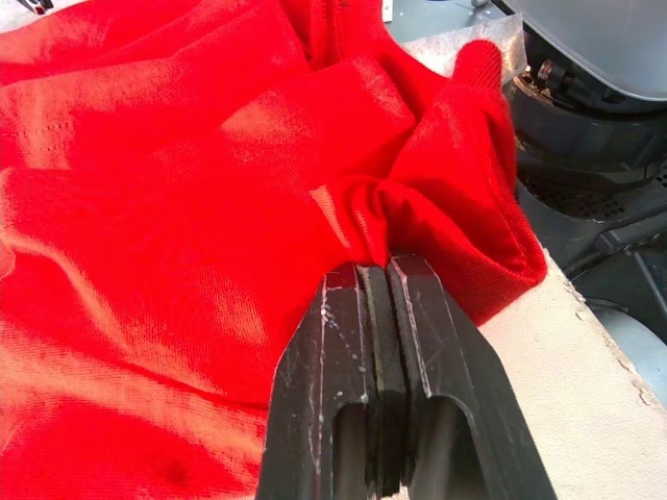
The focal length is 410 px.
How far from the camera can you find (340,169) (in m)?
0.101

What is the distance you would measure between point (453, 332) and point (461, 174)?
0.134 ft

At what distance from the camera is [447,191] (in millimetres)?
93

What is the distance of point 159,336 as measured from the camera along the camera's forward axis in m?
0.095

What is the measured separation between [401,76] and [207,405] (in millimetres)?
98

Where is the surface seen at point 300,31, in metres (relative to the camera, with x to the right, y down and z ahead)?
(-0.010, -0.066, 0.123)

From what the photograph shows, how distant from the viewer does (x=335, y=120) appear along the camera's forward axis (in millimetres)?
103

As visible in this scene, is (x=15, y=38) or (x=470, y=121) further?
(x=15, y=38)

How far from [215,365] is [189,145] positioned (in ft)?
0.192

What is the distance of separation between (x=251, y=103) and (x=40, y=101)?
0.205 ft

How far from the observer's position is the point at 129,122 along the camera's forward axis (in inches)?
4.55

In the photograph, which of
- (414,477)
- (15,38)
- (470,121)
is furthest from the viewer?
(15,38)

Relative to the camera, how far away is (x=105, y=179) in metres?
0.108

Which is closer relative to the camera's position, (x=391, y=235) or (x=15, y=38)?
(x=391, y=235)

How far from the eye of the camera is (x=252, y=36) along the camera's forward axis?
0.386ft

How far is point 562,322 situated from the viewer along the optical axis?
9.1 centimetres

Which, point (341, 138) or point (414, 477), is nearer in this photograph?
point (414, 477)

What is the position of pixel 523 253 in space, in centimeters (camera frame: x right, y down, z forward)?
(4.3, 0.1, 9.2)

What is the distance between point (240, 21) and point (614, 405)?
5.35 inches

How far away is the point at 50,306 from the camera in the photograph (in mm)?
103

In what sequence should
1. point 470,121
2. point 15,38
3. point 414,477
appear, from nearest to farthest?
point 414,477 → point 470,121 → point 15,38

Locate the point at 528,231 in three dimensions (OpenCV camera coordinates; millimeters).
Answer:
(44, -4, 92)
